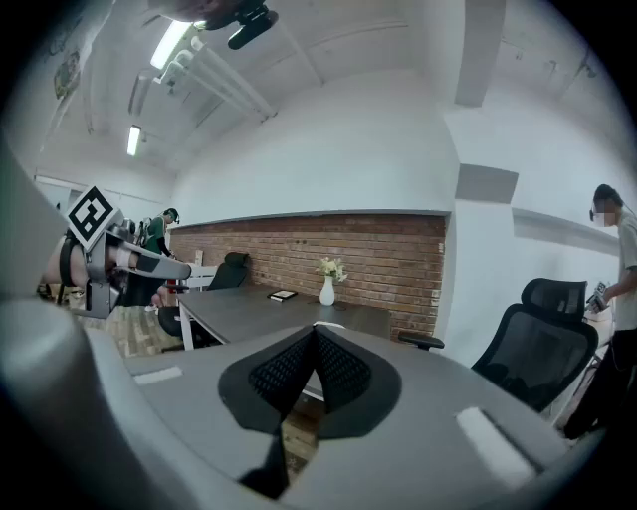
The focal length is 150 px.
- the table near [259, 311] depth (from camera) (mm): 771
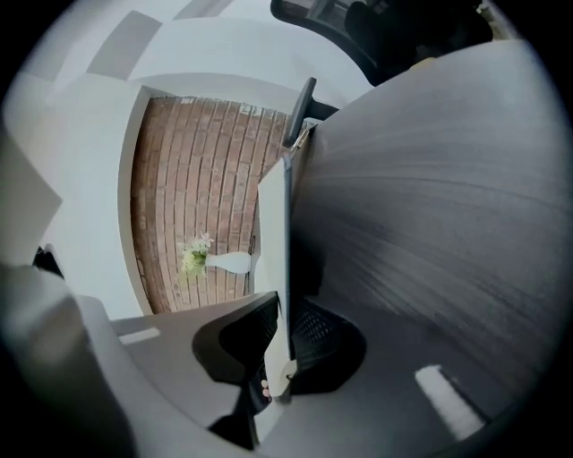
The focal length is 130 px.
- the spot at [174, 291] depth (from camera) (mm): 671
